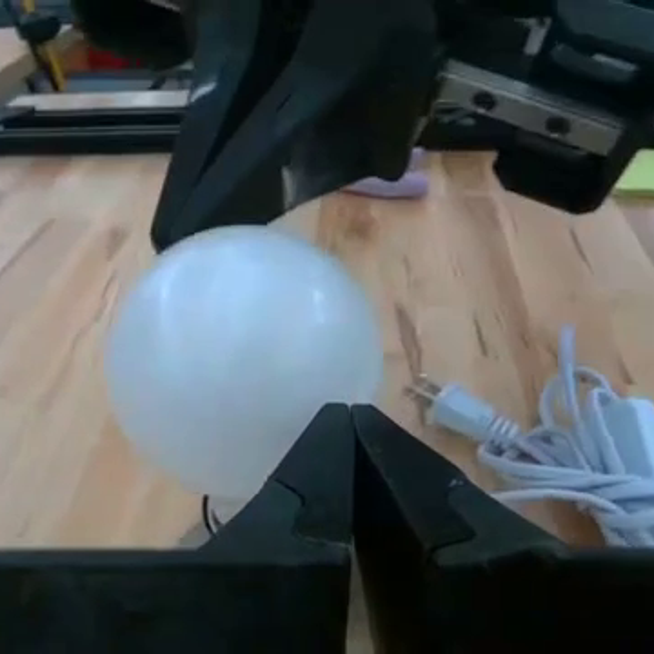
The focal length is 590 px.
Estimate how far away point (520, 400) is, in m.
0.29
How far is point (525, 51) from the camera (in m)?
0.15
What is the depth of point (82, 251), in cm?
42.5
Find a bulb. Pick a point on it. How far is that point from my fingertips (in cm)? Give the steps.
Where the fingertips would meet: pixel (355, 435), depth ≈ 11.0 cm
Bulb: pixel (242, 342), depth ≈ 11.7 cm
Ahead = object depth − fingertip depth = 11.7 − 11.0 = 0.7 cm
Right of the fingertips ≈ -2.2 cm
Down from the fingertips ≈ -1.7 cm
Straight-line distance = √(ahead² + right² + down²) = √(0.7² + (-2.2)² + (-1.7)²) = 2.9 cm
